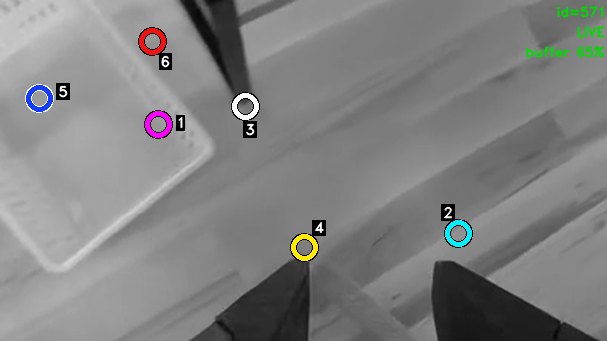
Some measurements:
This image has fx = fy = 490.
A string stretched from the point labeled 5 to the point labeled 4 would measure 20.2 centimeters.
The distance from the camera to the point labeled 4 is 34.6 centimeters.
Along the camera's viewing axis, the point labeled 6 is 35.0 centimeters out.
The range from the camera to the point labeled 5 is 33.4 centimeters.
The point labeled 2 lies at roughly 36.4 centimeters from the camera.
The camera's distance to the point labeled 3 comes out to 35.3 centimeters.
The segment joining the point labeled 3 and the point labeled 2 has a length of 18.6 centimeters.
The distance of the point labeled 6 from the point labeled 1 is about 5.8 centimeters.
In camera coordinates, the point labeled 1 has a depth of 34.3 centimeters.
